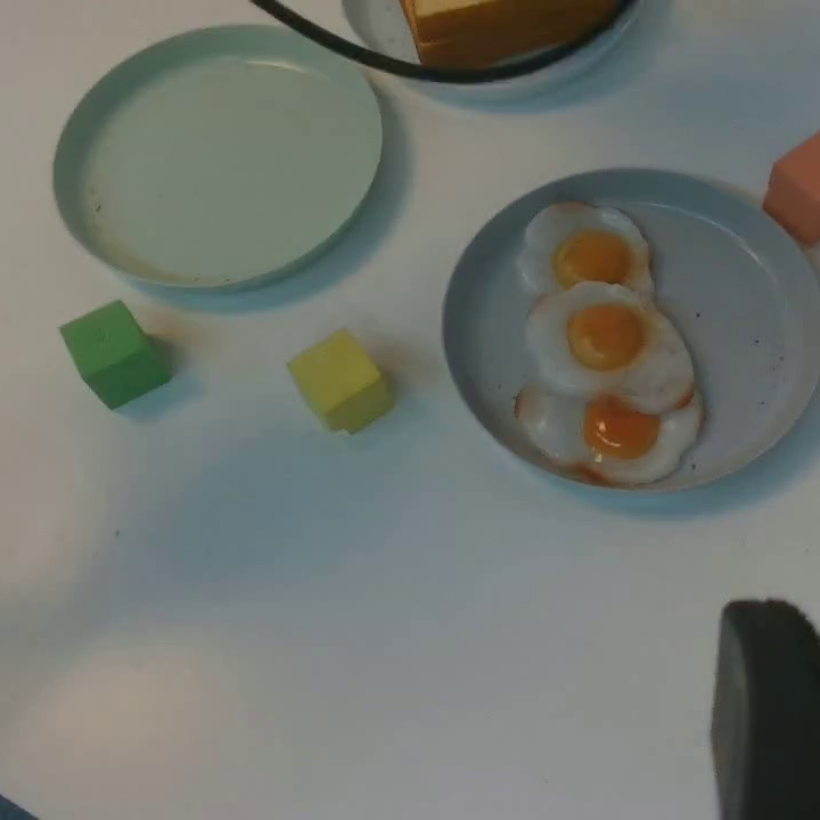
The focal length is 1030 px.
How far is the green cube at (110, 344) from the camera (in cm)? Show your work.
Physical span ≈ 4.8 cm
Opposite edges: (94, 311), (136, 397)
Span in the image = √((136 - 94)² + (397 - 311)²) = 96 px
Distance from the camera = focal length × physical span / span in the image = 1030 × 4.8 / 96 = 51.5 cm
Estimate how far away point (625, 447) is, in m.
0.487
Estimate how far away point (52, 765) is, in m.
0.460
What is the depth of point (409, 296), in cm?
55.2
